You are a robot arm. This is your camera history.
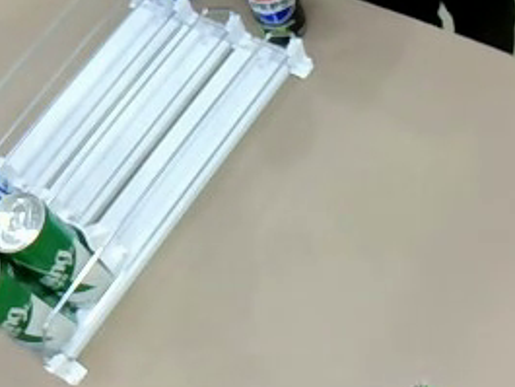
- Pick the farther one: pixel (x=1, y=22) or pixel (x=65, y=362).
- pixel (x=1, y=22)
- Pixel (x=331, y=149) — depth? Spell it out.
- sixty-four centimetres
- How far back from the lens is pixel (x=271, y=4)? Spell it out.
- sixty-six centimetres
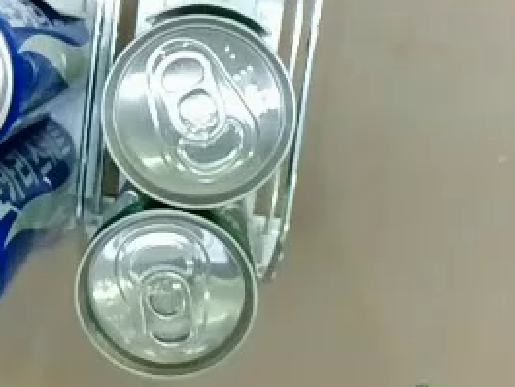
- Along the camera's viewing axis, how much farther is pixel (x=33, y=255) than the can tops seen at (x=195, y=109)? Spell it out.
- fifteen centimetres
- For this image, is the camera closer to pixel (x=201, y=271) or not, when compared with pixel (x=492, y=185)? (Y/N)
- Y
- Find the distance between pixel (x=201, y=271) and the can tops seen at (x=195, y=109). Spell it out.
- four centimetres
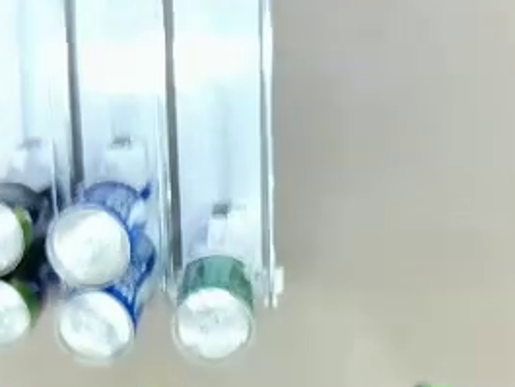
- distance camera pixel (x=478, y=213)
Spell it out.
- fifty-six centimetres
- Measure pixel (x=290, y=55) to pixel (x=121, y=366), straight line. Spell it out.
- thirty centimetres
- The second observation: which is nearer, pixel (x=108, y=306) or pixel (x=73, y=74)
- pixel (x=108, y=306)
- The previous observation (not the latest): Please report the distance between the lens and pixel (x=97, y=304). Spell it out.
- twenty centimetres
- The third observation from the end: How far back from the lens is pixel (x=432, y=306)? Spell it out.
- fifty-five centimetres
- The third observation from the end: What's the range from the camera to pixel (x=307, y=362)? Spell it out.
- fifty-six centimetres
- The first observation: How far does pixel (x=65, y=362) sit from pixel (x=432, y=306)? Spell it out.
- thirty-two centimetres
